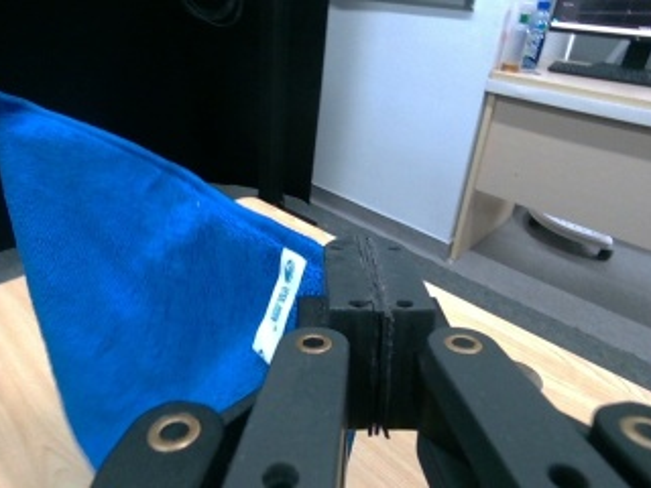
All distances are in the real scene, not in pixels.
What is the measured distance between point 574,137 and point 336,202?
103.7cm

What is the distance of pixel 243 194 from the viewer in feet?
6.283

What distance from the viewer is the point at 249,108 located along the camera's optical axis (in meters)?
1.746

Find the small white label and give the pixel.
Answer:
(277, 303)

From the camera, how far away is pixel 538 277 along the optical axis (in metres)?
1.716

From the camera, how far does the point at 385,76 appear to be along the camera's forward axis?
169.3 cm

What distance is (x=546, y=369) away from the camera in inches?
19.78

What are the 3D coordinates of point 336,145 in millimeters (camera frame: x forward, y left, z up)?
(1985, -50, 443)

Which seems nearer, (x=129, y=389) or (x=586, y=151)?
(x=129, y=389)

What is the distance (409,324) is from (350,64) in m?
1.848

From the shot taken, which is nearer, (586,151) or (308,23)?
(586,151)

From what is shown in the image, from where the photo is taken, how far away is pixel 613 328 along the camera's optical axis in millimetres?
1484

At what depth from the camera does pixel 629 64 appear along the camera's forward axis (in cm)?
156.5

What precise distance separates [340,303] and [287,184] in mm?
1860

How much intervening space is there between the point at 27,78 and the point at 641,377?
201.6 cm

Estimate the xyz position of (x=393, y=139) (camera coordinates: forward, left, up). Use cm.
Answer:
(177.4, -27.3, 42.0)

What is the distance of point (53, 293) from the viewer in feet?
0.758

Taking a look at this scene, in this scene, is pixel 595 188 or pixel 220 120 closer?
pixel 595 188
